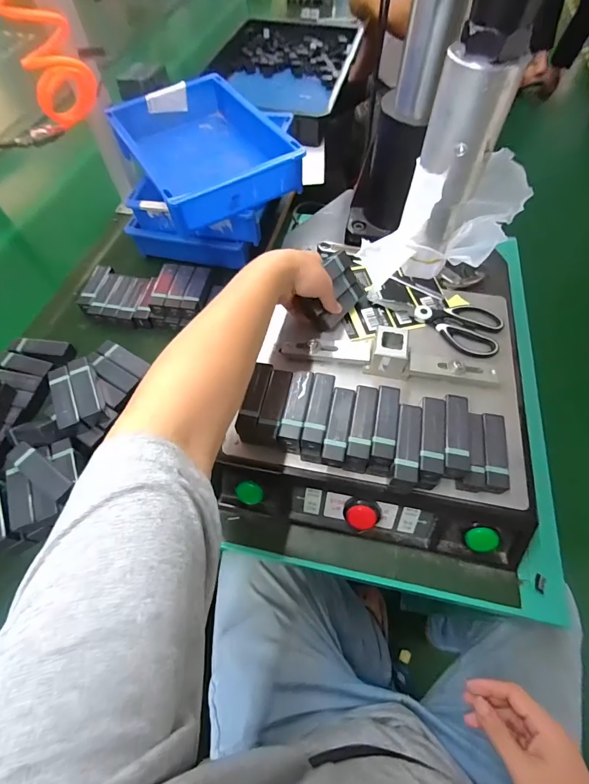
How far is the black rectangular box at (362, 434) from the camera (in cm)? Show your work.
Edges: (369, 386), (355, 471)
True size: about 10.1 cm
Apparent size = sqrt((369 - 355)^2 + (471 - 386)^2) = 86 px
Focal length: about 370 px
Distance = focal length * true size / apparent size = 370 * 10.1 / 86 = 43.5 cm
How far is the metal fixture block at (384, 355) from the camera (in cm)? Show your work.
Edges: (386, 326), (386, 377)
True size: about 6.8 cm
Apparent size = 377 - 326 = 51 px
Distance = focal length * true size / apparent size = 370 * 6.8 / 51 = 49.3 cm
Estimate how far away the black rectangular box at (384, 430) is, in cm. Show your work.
Edges: (391, 387), (380, 475)
True size: about 10.4 cm
Apparent size = sqrt((391 - 380)^2 + (475 - 387)^2) = 89 px
Distance = focal length * true size / apparent size = 370 * 10.4 / 89 = 43.2 cm
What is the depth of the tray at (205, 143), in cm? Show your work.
Edges: (136, 199), (298, 142)
True size: about 27.1 cm
Apparent size = sqrt((298 - 136)^2 + (199 - 142)^2) = 172 px
Distance = focal length * true size / apparent size = 370 * 27.1 / 172 = 58.3 cm
